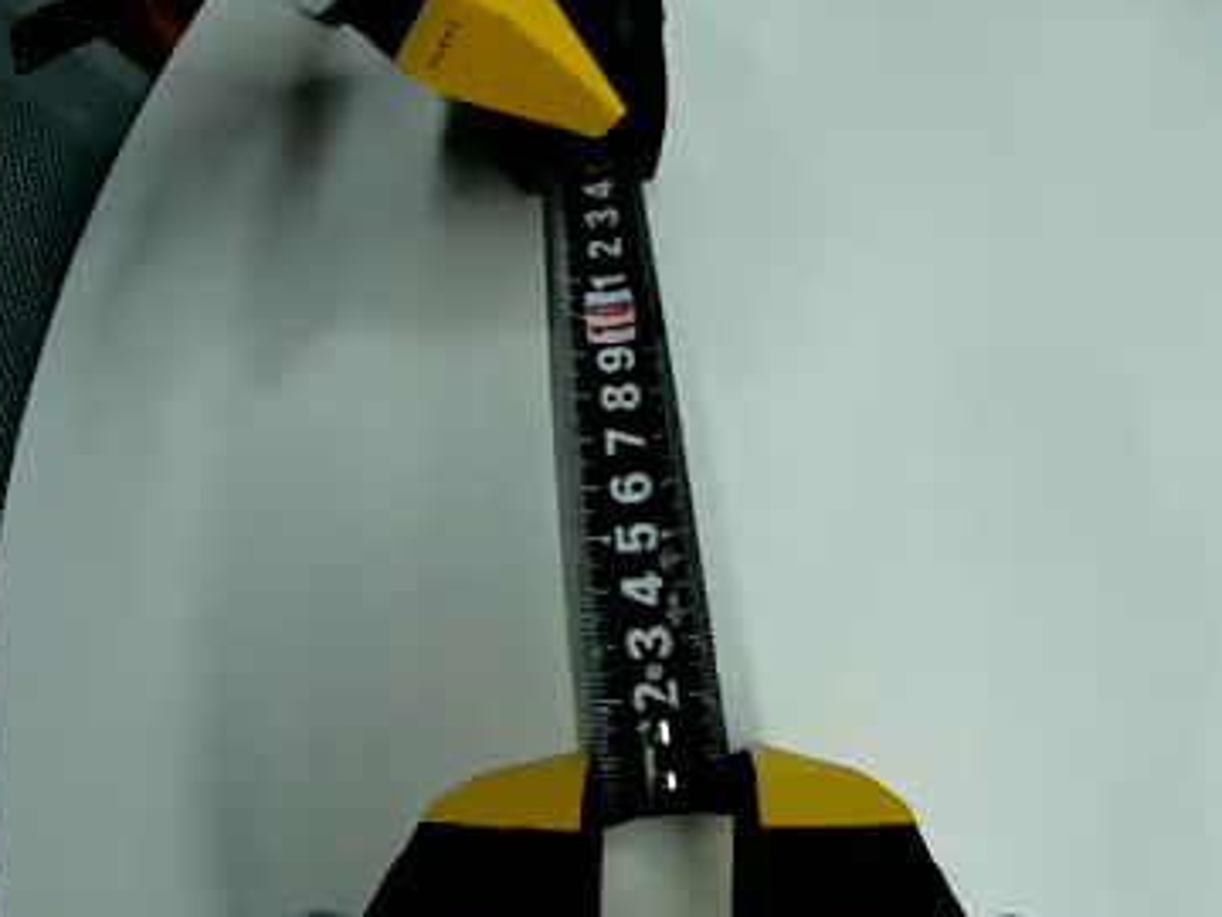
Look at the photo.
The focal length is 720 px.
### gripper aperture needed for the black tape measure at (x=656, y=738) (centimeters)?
About 2.1cm, judging by the image.

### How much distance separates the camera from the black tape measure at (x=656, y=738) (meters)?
About 0.107m.

